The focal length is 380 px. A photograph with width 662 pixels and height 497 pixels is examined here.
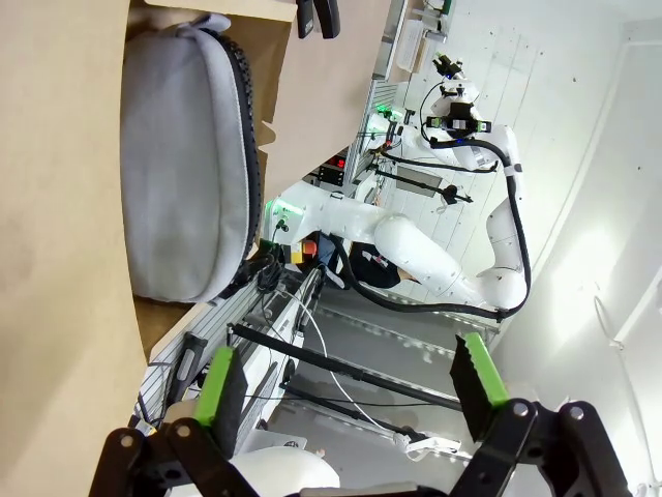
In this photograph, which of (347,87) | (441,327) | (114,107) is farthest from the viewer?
(441,327)

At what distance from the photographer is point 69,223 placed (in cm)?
12.9

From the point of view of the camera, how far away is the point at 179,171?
8.81 inches

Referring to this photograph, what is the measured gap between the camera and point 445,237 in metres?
3.897

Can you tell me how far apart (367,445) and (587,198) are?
9.923 ft

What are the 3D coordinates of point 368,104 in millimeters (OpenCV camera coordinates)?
(197, -780, 1841)

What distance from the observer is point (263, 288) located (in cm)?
114.7

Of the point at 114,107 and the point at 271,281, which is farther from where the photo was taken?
the point at 271,281

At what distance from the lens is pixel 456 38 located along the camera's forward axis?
2.894 m

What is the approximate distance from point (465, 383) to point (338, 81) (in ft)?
2.344

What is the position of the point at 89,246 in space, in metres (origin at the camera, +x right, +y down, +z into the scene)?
(-0.110, -0.003, 0.146)

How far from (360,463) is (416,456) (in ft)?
4.992

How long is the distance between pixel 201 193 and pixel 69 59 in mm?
135

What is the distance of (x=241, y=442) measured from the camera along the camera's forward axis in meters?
1.042

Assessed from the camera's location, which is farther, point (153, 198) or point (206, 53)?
point (153, 198)

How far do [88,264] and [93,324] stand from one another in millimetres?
33

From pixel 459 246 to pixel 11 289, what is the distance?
4078 millimetres

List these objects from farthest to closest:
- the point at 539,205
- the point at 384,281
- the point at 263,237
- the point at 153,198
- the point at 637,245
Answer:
the point at 539,205 > the point at 384,281 > the point at 637,245 > the point at 263,237 > the point at 153,198

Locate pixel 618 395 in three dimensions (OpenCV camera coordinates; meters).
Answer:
(1.724, 0.845, 1.666)

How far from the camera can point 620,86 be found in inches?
96.71

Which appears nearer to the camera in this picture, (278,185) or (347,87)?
(278,185)

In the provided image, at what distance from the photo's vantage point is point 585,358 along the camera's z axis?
219.9 centimetres

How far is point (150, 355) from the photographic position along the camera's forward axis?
9.43 inches
